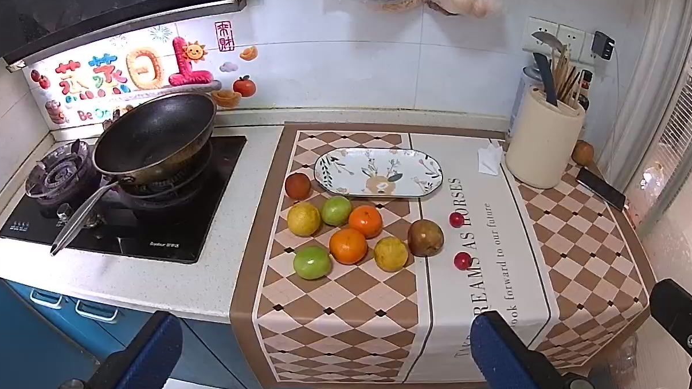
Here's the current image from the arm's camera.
Prompt: From the camera's view, which side of the wok faces away from the green fruit at 311,262, right or left, so a sideways reach there won't hit the green fruit at 311,262?
[a] left [b] right
Response: a

Prompt: To line the green fruit at 311,262 up horizontally with the wok in the image, which way should it slide, right or left?
[a] left [b] right
Response: a

Prompt: Does the small reddish fruit at 243,86 fail to be nearer the lens than the green fruit at 311,262?
[a] yes [b] no
Response: a

Prompt: Suppose the image is rotated 180 degrees. Which of the wok or the green fruit at 311,262 would end up nearer the bottom edge?
[a] the green fruit [b] the wok
Response: b

